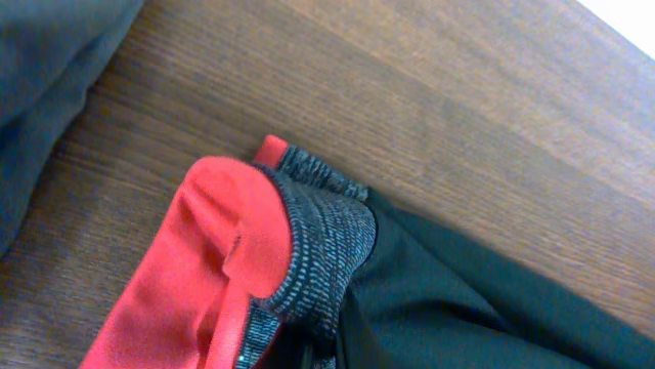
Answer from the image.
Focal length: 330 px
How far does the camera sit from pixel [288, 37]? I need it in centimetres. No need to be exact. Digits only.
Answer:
16
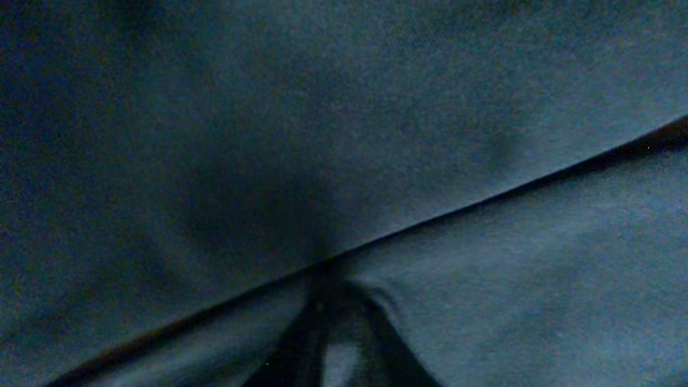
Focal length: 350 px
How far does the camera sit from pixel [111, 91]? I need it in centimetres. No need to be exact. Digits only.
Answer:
8
